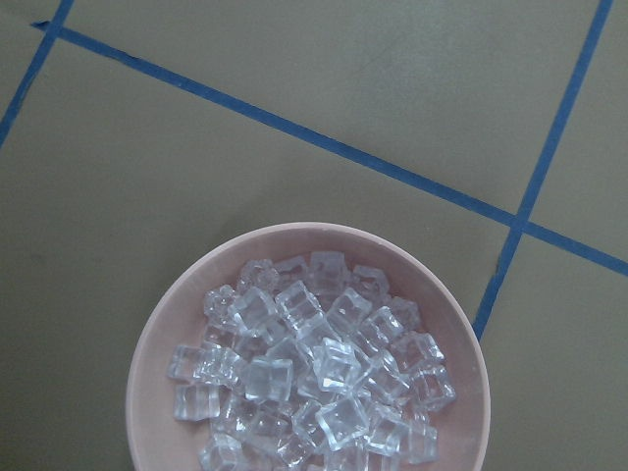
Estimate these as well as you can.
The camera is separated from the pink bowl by 27.9 cm.
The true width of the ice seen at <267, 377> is 3.0 cm.
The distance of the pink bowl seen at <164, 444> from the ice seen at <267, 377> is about 7.3 cm.
